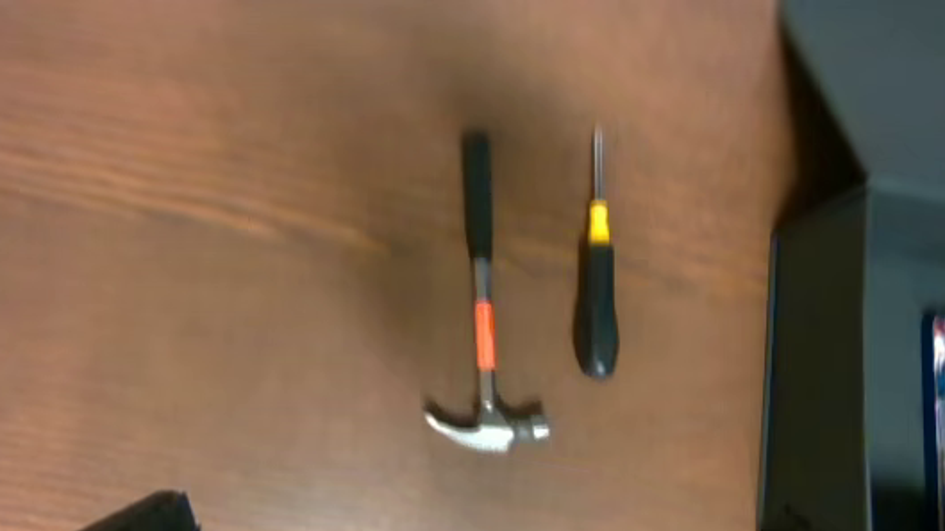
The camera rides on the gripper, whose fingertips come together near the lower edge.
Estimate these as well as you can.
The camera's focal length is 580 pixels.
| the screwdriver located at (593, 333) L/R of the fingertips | Right. |
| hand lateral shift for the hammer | Right 12mm. |
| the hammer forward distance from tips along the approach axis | 183mm. |
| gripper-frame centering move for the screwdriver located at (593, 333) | Right 62mm, down 73mm. |
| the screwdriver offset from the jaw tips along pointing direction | 212mm. |
